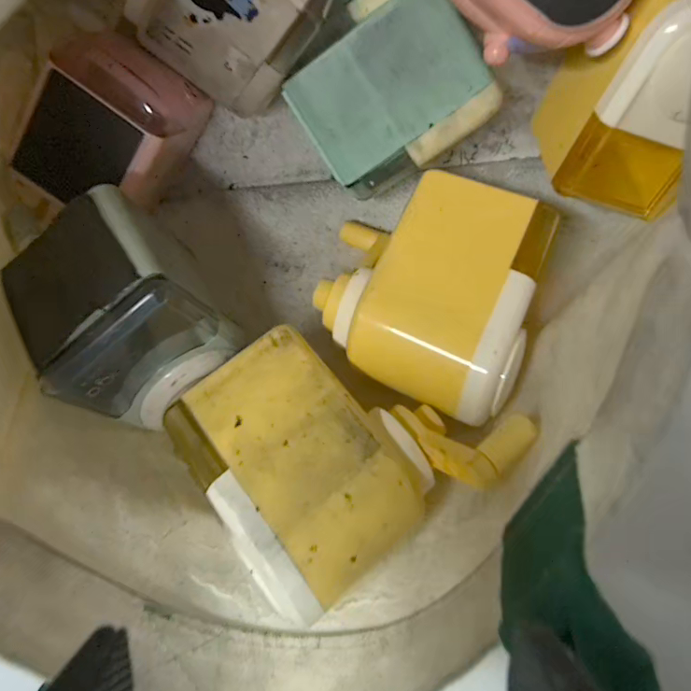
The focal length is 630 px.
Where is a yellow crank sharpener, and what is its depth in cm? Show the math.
Pixel: (422, 316)
Opposite edges: (399, 390), (464, 179)
Size in pixels = √((464 − 399)² + (390 − 179)²) = 221 px
Actual size ≈ 8.6 cm
Distance = focal length × actual size / size in pixels = 630 × 8.6 / 221 = 24.5 cm
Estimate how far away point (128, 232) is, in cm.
22.1
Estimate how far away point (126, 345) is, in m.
0.215
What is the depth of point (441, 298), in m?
0.244
